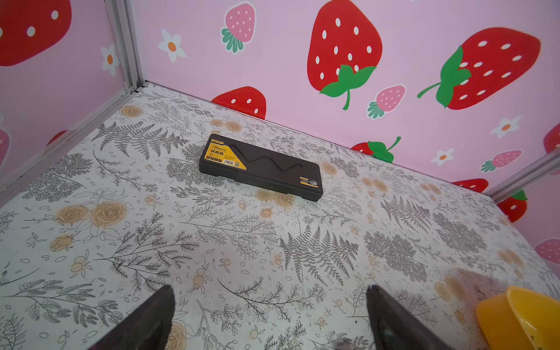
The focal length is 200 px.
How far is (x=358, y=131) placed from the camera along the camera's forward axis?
0.59m

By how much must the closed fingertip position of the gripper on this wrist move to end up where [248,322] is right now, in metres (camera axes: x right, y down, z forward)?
(-0.029, 0.113, 0.153)

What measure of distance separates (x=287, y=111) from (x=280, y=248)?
1.251 ft

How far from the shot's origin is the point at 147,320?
73mm

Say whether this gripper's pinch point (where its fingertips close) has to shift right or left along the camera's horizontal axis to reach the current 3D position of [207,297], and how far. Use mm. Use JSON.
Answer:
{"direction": "left", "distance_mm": 82}

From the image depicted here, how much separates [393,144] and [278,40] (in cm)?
44.1

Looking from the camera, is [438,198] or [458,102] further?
[438,198]

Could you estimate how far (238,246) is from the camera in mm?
303

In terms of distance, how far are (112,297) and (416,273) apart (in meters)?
0.48

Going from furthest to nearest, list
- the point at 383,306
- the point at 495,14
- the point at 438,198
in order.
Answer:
the point at 438,198 → the point at 495,14 → the point at 383,306

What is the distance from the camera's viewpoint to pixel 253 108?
0.57 m

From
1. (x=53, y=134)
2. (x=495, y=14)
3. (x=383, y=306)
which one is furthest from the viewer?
(x=495, y=14)

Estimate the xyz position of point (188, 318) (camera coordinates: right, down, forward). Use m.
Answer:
(-0.099, 0.150, 0.233)

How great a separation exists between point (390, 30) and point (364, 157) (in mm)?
287

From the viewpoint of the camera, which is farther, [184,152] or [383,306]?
[184,152]

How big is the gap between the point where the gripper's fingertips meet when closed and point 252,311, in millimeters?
194

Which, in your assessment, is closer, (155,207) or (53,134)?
(155,207)

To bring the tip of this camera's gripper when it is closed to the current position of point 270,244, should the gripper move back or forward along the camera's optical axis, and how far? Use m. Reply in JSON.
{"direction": "forward", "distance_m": 0.227}

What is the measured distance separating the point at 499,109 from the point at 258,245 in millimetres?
706

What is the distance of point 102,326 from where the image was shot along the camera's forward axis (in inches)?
8.17

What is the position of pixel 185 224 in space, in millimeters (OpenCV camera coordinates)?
(-133, 59, 302)

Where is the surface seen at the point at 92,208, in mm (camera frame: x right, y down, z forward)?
(-255, 33, 278)

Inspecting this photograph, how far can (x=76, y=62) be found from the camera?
37.0 centimetres

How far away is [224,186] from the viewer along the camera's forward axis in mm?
367

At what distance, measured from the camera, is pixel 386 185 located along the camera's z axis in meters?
0.53

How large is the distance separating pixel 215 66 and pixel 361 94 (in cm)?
38.6

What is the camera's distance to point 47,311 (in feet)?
0.66
